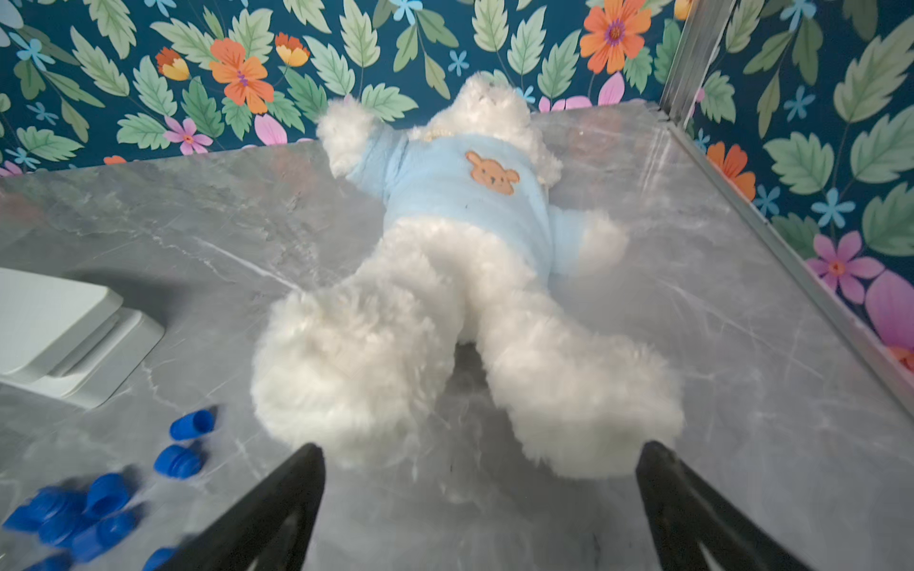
Cam-frame end effector up/down to face the white plush bear at (460,277) ... up
forward TCP travel left to the white plush bear at (460,277) (centimeters) ... 9
